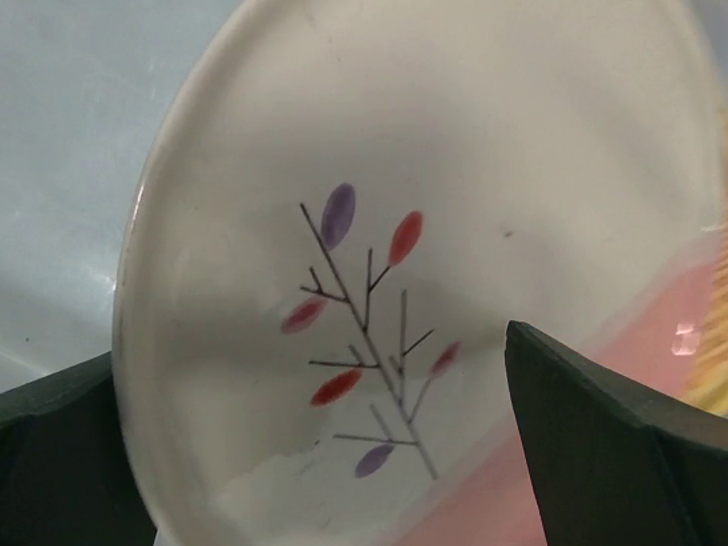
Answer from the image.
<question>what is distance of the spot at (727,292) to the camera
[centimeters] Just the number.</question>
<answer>20.1</answer>
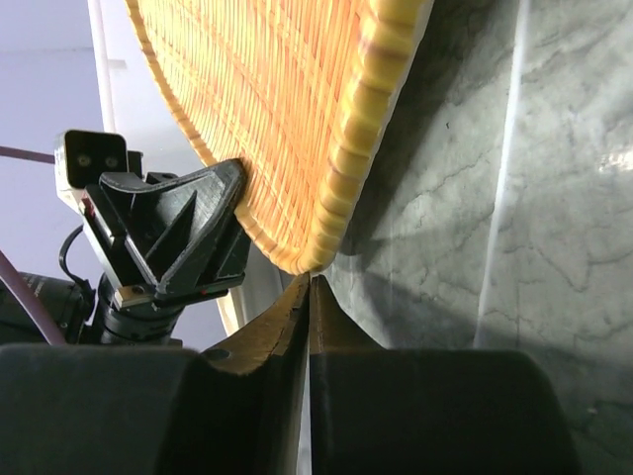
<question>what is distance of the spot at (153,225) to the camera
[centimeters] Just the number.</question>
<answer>23.2</answer>
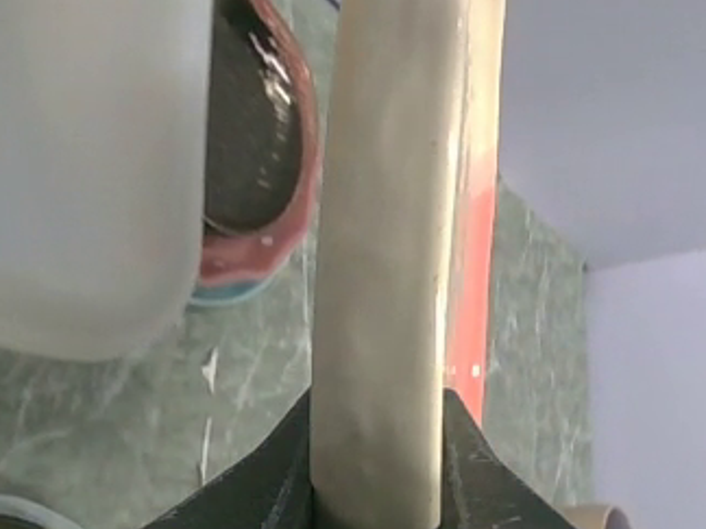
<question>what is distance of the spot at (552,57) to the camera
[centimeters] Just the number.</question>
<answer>68.6</answer>
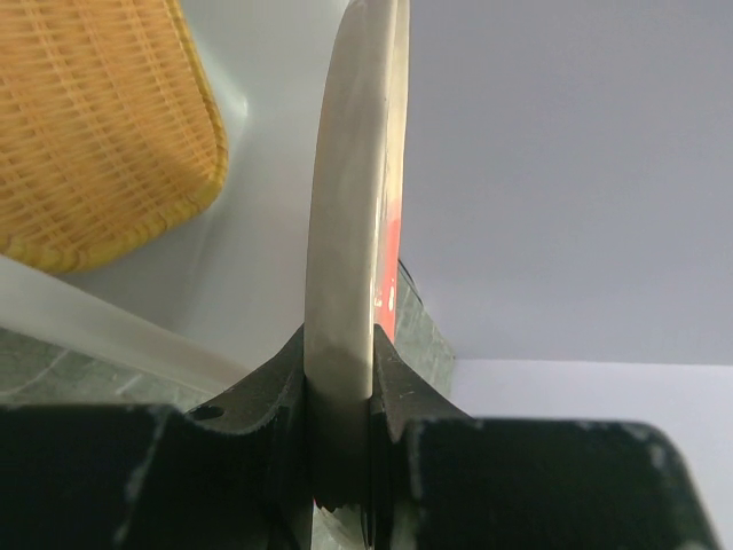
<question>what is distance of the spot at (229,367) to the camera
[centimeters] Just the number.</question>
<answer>21.1</answer>
